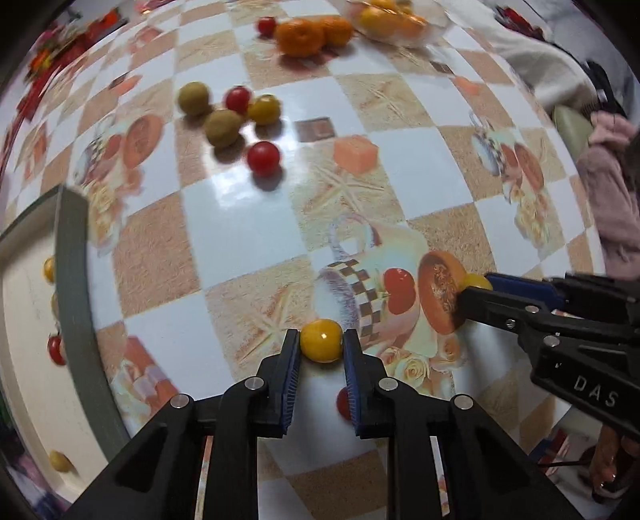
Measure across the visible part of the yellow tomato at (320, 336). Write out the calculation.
Actual size ≈ 2.2 cm
Endpoints: (320, 363), (321, 318)
Apparent size = √((321 - 320)² + (363 - 318)²) = 45 px
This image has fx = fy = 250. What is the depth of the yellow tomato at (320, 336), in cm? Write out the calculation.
Depth = focal length × actual size / apparent size = 250 × 2.2 / 45 = 12.2 cm
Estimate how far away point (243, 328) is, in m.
0.125
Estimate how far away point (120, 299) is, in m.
0.118
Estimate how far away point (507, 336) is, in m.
0.141
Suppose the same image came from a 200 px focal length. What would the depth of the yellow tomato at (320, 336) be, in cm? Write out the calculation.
Depth = focal length × actual size / apparent size = 200 × 2.2 / 45 = 9.8 cm
